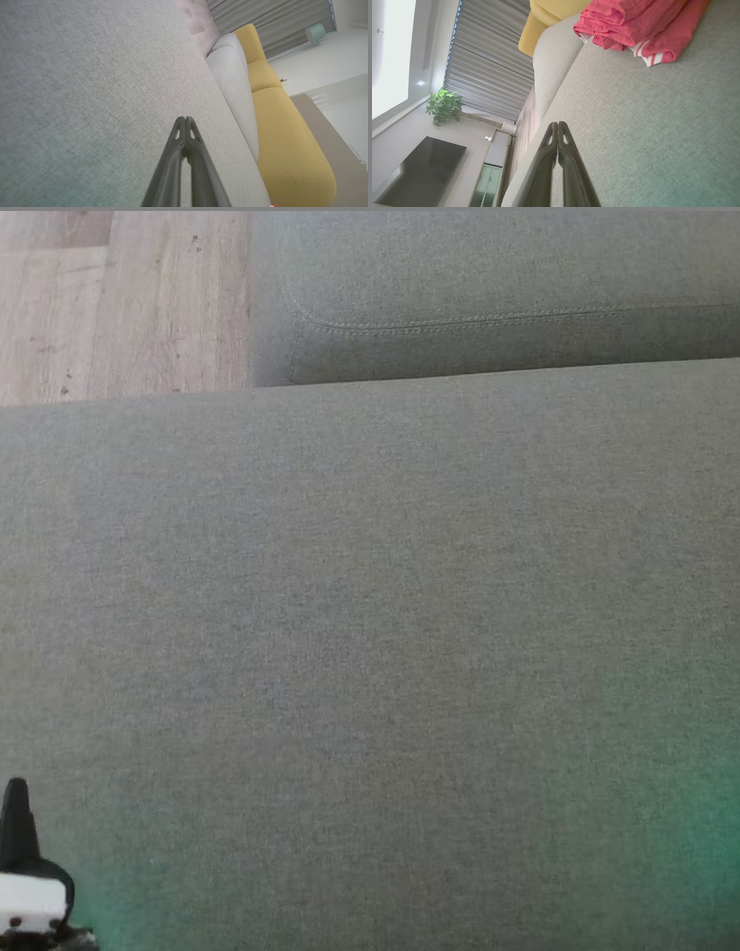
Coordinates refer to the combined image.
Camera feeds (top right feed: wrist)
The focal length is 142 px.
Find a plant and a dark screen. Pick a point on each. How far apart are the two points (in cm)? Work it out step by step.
Plant: pixel (442, 106), depth ≈ 288.6 cm
Dark screen: pixel (421, 169), depth ≈ 198.7 cm
Difference across the image ≈ 105.2 cm
Depth difference = 288.6 − 198.7 = 89.9 cm
Straight-line distance = √(difference across the image² + depth difference²) = √(105.2² + 89.9²) = 138.4 cm
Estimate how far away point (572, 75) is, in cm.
35.6
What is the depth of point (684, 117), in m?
0.114
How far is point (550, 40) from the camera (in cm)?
108.7
